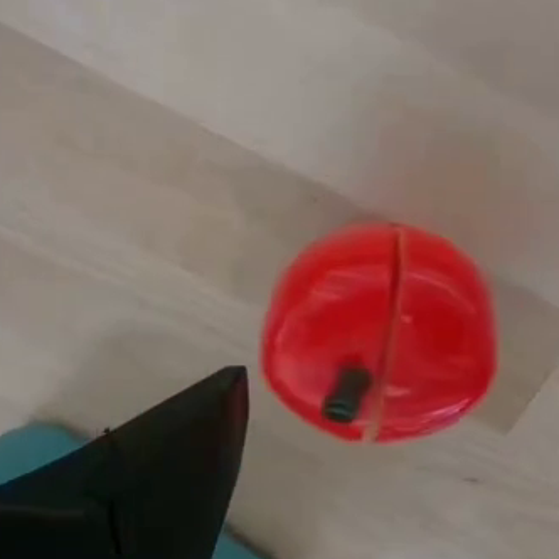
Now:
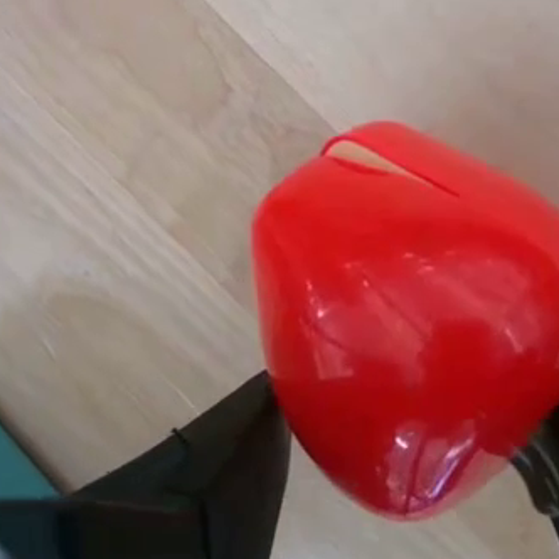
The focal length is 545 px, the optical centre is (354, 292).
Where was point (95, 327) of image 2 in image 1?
[150, 354]
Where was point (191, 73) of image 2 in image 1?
[168, 155]
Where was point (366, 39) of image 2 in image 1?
[276, 99]
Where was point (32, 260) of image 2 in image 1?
[92, 319]
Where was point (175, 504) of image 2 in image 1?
on the gripper
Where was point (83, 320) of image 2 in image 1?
[140, 352]
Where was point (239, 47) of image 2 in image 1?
[195, 129]
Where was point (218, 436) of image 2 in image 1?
on the gripper
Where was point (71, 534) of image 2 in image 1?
on the gripper
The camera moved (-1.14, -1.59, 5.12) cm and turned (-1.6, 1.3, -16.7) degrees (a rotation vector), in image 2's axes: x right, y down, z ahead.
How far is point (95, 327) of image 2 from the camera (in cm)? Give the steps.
Match in image 1: (150, 354)
Lens distortion: small
Without the rotation = (150, 354) rotated by (1.6, -1.3, 16.7) degrees = (129, 276)
Parallax in y = 276 - 327 = -51 px
Pixels from centre = 276 - 292 = -16 px
Depth = (focal length × move down - pixels from centre × move ahead) / parallax = (545 × (-1.59) - (-16) × 5.12) / (-51) = (-866.55 - (-81.92)) / (-51) = -784.63 / (-51) = 15.4 cm
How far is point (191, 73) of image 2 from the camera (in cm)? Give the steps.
Match in image 1: (168, 155)
Lens distortion: small
Without the rotation = (168, 155) rotated by (1.6, -1.3, 16.7) degrees = (203, 87)
Parallax in y = 87 - 73 = 14 px
Pixels from centre = 87 - 292 = -205 px
Depth = (focal length × move down - pixels from centre × move ahead) / parallax = (545 × (-1.59) - (-205) × 5.12) / 14 = (-866.55 - (-1049.6)) / 14 = 183.05 / 14 = 13.1 cm
